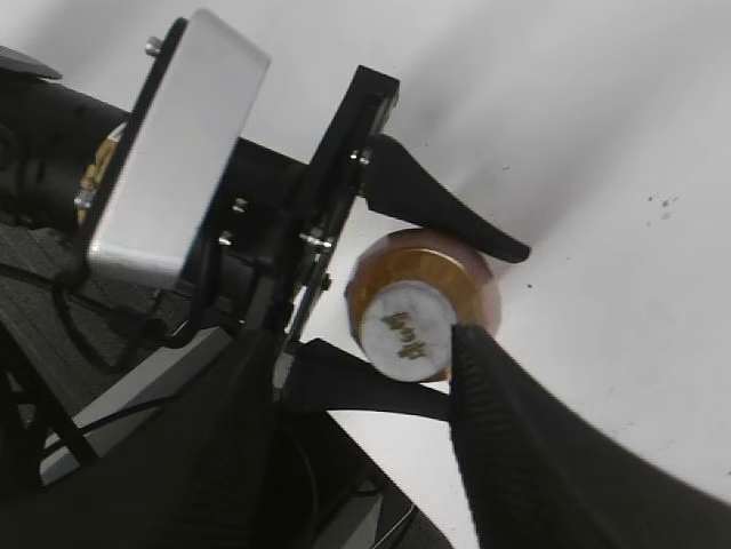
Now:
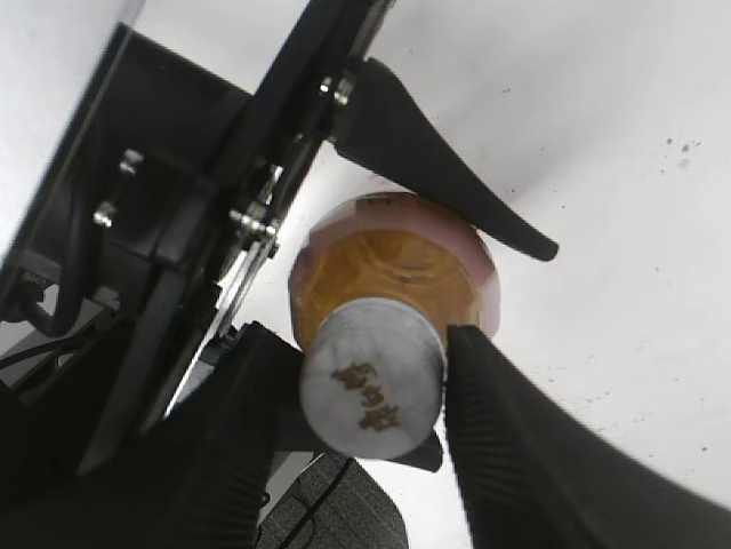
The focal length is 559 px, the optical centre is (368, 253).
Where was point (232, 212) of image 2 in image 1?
[301, 234]
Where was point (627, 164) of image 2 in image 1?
[617, 216]
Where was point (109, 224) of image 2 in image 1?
[228, 243]
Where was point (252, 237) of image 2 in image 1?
[315, 250]
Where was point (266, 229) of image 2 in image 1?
[323, 244]
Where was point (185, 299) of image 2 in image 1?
[271, 298]
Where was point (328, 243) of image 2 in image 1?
[370, 261]
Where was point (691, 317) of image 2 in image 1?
[695, 345]
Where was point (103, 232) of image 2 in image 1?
[222, 253]
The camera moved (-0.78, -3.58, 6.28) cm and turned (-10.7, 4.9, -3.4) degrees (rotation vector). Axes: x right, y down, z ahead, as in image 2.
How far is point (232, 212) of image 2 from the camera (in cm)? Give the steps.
Same point in image 1: (301, 234)
Lens distortion: small
Corrected for the turn = (301, 234) rotated by (10.7, -4.9, 3.4) degrees = (254, 121)
Disparity in y = 121 - 212 = -91 px
Pixels from centre = 121 - 253 = -132 px
Depth = (focal length * move down - pixels from centre * move ahead) / disparity = (559 * (-3.58) - (-132) * 6.28) / (-91) = (-2001.22 - (-828.96)) / (-91) = -1172.26 / (-91) = 12.9 cm
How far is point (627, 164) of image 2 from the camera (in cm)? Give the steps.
Same point in image 1: (617, 216)
Lens distortion: small
Corrected for the turn = (617, 216) rotated by (10.7, -4.9, 3.4) degrees = (572, 125)
Disparity in x = 572 - 627 = -55 px
Pixels from centre = 572 - 368 = 204 px
Depth = (focal length * move right - pixels from centre * move ahead) / disparity = (559 * (-0.78) - 204 * 6.28) / (-55) = (-436.02 - 1281.12) / (-55) = -1717.14 / (-55) = 31.2 cm
